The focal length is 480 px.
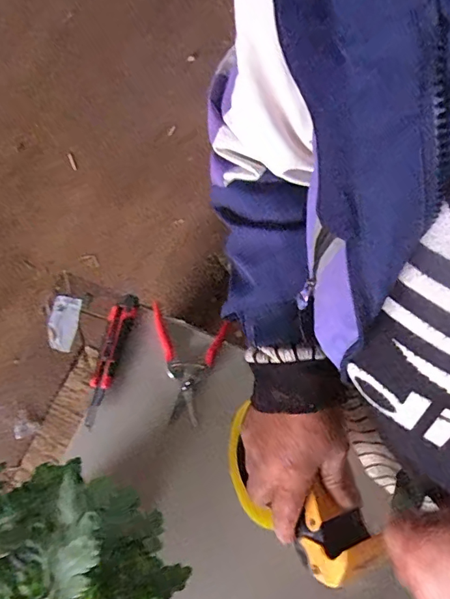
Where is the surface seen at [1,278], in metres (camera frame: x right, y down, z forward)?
(-0.689, -0.063, 1.506)

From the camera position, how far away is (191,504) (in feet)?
2.189

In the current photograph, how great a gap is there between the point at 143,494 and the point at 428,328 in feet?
1.790

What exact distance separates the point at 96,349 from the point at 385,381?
54.1 cm

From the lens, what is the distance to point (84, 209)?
4.976 ft

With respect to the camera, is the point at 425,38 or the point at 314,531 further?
the point at 314,531

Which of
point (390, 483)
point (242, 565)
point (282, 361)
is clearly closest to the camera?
point (282, 361)

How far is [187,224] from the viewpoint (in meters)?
1.532

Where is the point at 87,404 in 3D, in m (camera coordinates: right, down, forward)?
(-0.199, 0.154, 0.699)

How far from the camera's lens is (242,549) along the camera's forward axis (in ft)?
2.137

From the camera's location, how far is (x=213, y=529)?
26.02 inches

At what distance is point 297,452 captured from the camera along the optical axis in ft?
1.248

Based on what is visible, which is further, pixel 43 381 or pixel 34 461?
pixel 43 381

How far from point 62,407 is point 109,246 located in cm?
96.8

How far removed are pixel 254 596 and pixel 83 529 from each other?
1.305ft

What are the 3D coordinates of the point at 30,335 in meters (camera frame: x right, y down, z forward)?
(-0.620, 0.116, 1.553)

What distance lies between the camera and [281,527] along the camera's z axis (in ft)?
1.310

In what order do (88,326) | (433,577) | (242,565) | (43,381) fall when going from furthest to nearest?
1. (43,381)
2. (88,326)
3. (242,565)
4. (433,577)

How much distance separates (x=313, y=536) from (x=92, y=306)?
47.2cm

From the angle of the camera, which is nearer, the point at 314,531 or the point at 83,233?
the point at 314,531

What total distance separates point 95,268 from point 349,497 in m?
1.310

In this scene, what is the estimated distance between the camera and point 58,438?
0.683m

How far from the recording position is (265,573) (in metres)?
0.643
